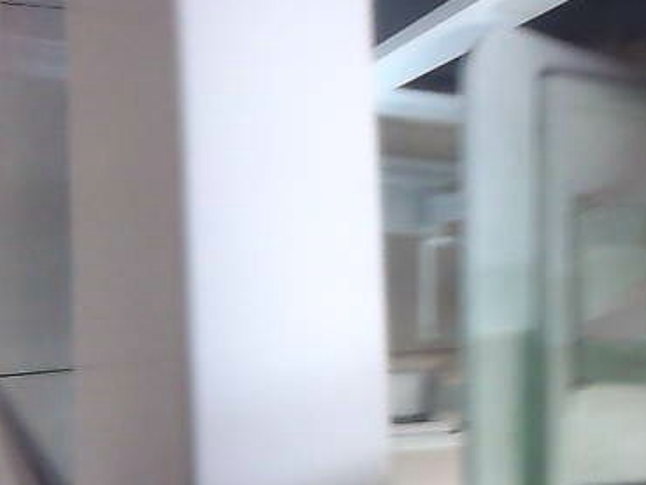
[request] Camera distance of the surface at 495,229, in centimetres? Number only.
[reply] 38.7
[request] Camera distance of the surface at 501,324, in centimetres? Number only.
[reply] 38.5
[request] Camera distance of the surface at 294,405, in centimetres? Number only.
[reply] 6.4
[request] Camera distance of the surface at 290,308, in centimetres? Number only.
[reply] 6.4
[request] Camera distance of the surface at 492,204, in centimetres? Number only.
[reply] 38.8
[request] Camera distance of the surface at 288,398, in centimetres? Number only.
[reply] 6.4
